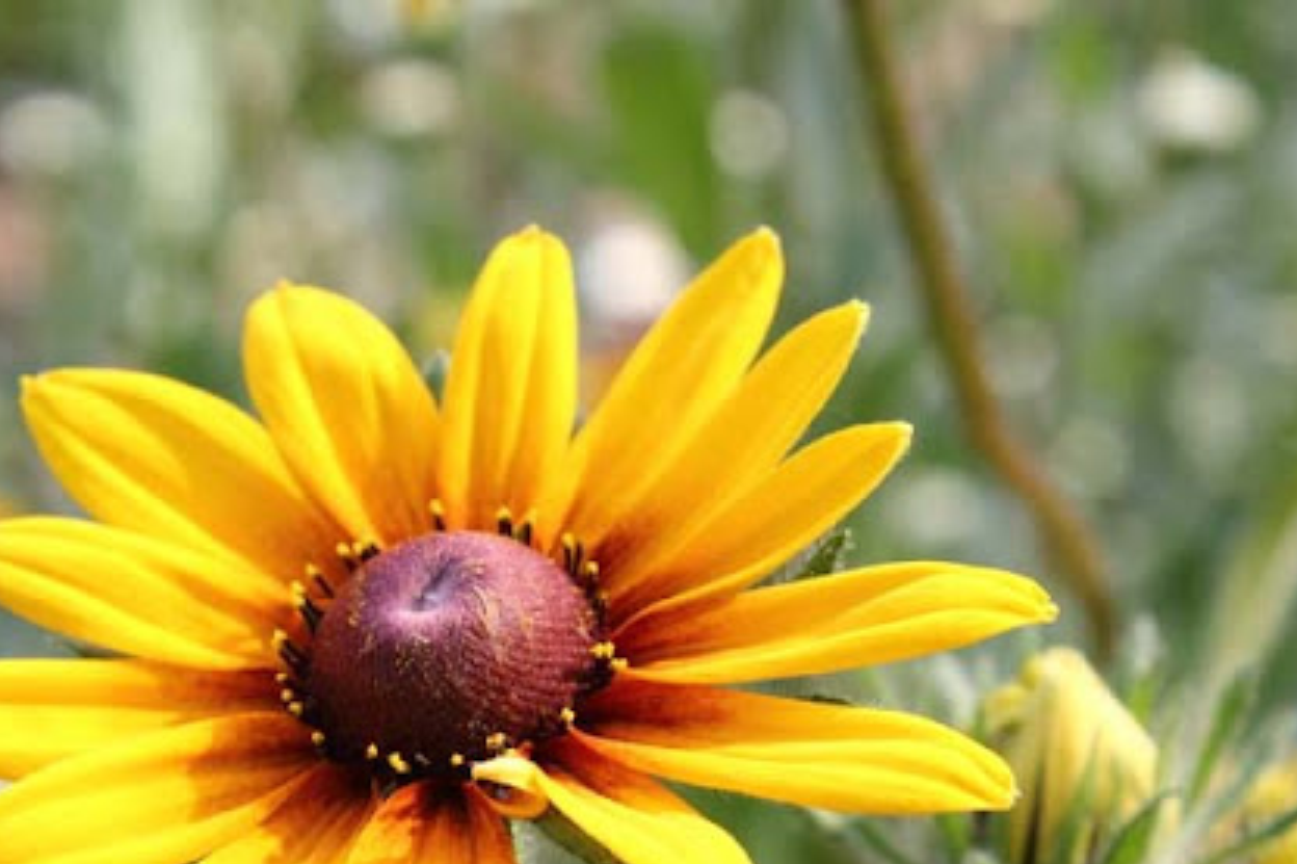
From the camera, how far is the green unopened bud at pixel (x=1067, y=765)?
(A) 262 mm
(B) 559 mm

A

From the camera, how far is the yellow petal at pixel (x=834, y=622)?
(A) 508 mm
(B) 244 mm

B

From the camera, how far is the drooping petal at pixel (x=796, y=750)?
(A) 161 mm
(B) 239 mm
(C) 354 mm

B

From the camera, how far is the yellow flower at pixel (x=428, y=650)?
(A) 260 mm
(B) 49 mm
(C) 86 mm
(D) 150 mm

A

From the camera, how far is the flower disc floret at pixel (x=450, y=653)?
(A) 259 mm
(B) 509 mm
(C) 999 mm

A

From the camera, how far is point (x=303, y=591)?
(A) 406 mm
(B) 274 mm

B

